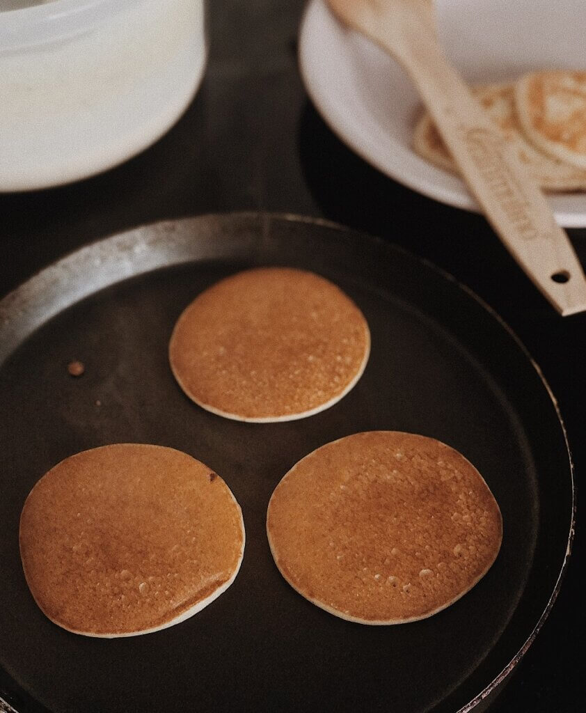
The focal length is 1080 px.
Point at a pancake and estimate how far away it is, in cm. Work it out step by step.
Pixel: (384, 527)
Edges: (266, 529), (502, 525)
Size in pixels = sqrt((502 - 266)**2 + (529 - 525)**2) = 236 px
True size ~ 9.8 cm
Depth = focal length * true size / size in pixels = 1080 * 9.8 / 236 = 44.8 cm
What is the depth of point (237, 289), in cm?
52.6
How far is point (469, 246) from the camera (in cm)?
55.8
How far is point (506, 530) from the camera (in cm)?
45.5
